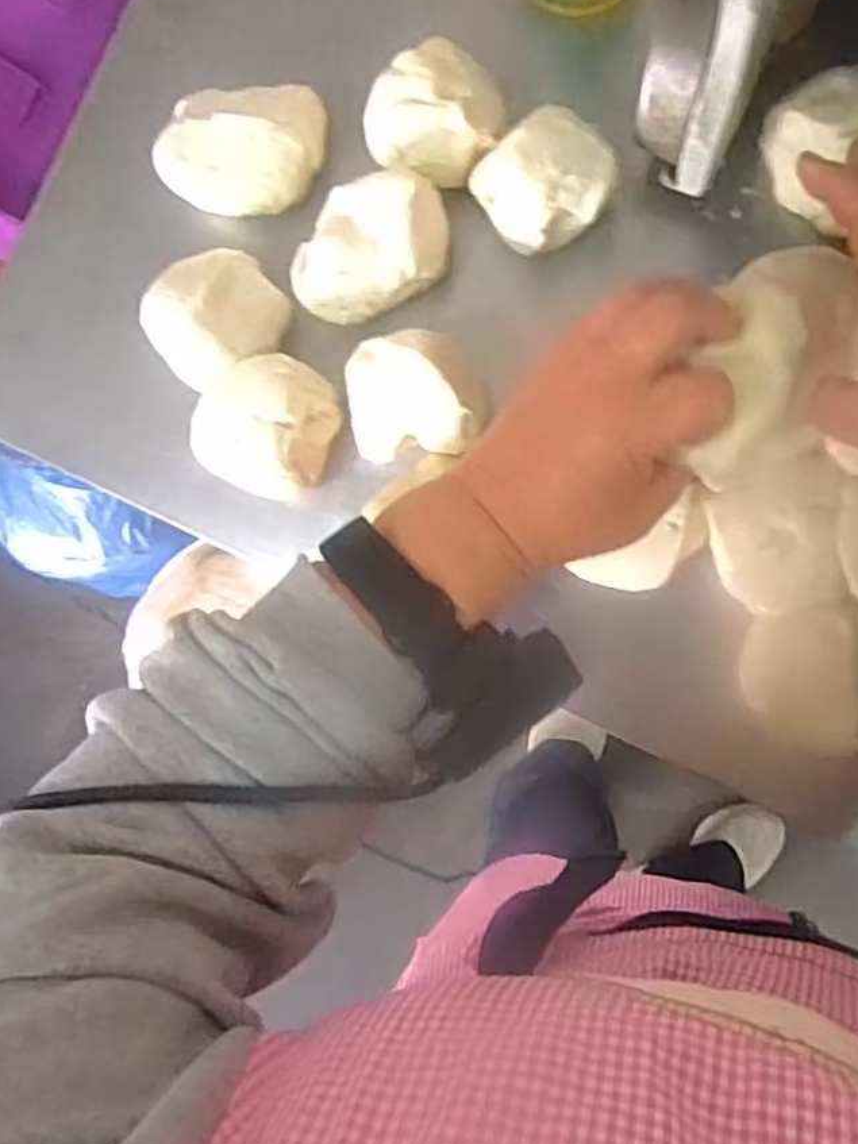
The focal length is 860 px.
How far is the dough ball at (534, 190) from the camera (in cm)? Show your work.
Edges: (598, 132), (497, 233)
Real size: about 7.5 cm
Apparent size = sqrt((598 - 497)^2 + (233 - 132)^2) = 143 px
Depth = focal length * real size / apparent size = 860 * 7.5 / 143 = 45.1 cm
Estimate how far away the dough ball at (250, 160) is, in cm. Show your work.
Edges: (151, 150), (327, 149)
Real size: about 9.8 cm
Apparent size = sqrt((327 - 151)^2 + (150 - 149)^2) = 176 px
Depth = focal length * real size / apparent size = 860 * 9.8 / 176 = 47.9 cm
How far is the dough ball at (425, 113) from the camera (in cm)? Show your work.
Edges: (464, 50), (380, 167)
Real size: about 7.8 cm
Apparent size = sqrt((464 - 380)^2 + (167 - 50)^2) = 144 px
Depth = focal length * real size / apparent size = 860 * 7.8 / 144 = 46.6 cm
